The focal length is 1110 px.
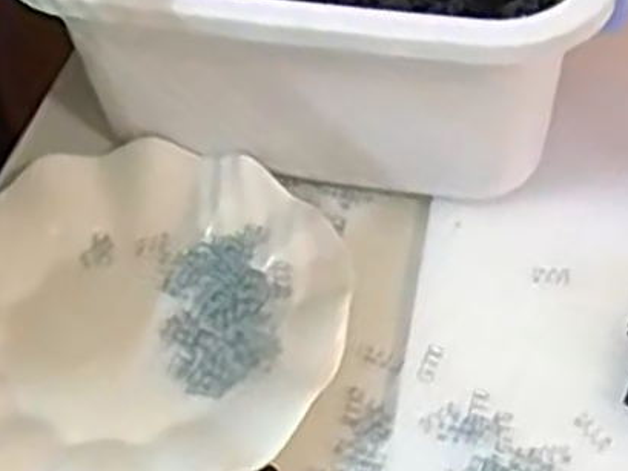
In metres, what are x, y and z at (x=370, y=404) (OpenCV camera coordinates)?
(0.023, 0.069, 0.454)

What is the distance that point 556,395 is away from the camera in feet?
1.46

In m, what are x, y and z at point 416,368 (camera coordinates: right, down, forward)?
(0.042, 0.055, 0.455)

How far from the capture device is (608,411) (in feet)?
1.44

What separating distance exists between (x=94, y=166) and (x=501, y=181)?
0.19 metres

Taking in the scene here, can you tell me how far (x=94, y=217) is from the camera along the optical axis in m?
0.51

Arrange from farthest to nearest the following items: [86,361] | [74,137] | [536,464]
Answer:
1. [74,137]
2. [86,361]
3. [536,464]

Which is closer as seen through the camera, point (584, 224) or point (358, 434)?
point (358, 434)

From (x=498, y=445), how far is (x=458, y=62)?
5.88 inches

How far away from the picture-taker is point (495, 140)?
1.546 feet

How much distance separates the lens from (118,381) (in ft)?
1.50

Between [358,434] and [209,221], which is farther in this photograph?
[209,221]

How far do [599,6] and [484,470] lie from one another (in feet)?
0.59

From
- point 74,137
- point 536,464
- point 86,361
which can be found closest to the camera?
point 536,464

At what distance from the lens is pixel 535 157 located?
1.660 feet

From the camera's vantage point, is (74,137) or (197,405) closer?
(197,405)

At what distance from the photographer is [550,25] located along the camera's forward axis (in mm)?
416

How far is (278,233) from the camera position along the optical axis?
19.19 inches

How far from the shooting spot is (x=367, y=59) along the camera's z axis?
0.43 metres

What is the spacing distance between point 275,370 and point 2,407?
11.0 centimetres

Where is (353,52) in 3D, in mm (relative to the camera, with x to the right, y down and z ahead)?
(15, -70, 425)

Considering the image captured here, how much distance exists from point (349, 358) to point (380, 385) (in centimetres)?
1.7

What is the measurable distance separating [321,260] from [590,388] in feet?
0.40
